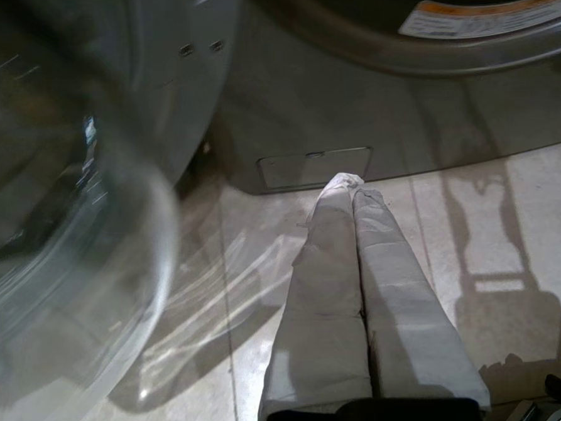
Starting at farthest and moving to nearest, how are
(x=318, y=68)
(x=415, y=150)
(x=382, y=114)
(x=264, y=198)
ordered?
(x=264, y=198)
(x=415, y=150)
(x=382, y=114)
(x=318, y=68)

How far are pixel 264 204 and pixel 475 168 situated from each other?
401 mm

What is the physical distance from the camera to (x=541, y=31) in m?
0.452

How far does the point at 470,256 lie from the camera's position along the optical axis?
0.687 metres

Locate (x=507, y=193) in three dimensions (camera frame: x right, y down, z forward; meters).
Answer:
(0.414, -0.031, 0.710)

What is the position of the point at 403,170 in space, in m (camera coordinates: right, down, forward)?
(0.223, -0.073, 0.723)

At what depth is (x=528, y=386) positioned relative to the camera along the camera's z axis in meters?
0.606

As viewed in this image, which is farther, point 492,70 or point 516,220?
point 516,220

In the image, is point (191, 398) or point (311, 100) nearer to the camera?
point (311, 100)

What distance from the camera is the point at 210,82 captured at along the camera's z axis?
0.416 meters

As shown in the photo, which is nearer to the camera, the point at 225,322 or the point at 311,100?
the point at 311,100

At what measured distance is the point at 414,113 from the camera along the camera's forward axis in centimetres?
54.3

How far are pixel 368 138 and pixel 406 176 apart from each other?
0.204m

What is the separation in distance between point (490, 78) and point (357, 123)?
173 millimetres

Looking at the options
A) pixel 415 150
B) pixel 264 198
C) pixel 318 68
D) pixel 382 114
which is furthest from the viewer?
pixel 264 198

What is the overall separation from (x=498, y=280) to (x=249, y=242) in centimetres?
44.3

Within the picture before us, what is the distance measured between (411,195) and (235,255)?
343 millimetres

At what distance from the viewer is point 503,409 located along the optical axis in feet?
1.964

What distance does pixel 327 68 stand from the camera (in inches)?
16.80

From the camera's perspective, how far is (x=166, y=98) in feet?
1.407

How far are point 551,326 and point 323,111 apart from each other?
0.518 metres

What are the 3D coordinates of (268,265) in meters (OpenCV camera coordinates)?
(-0.020, 0.099, 0.744)

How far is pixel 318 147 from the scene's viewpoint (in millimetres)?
579
